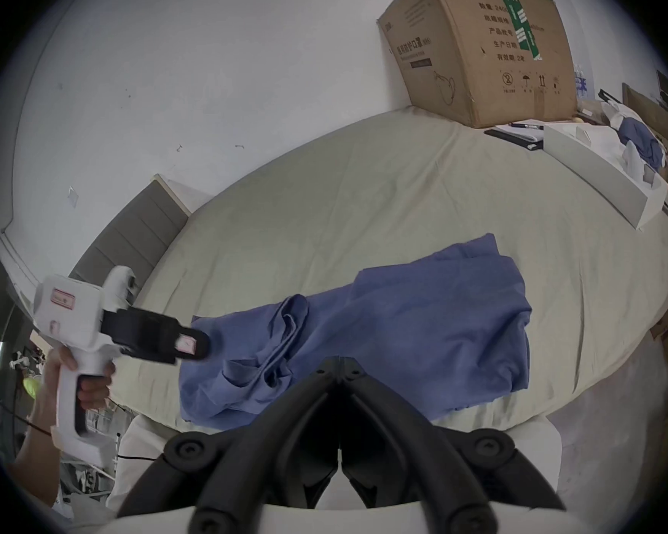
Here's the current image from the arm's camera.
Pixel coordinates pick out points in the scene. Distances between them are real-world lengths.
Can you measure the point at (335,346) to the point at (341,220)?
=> Approximately 9.4 inches
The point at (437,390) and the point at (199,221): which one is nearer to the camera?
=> The point at (437,390)
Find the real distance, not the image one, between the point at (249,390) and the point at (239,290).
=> Approximately 8.7 inches
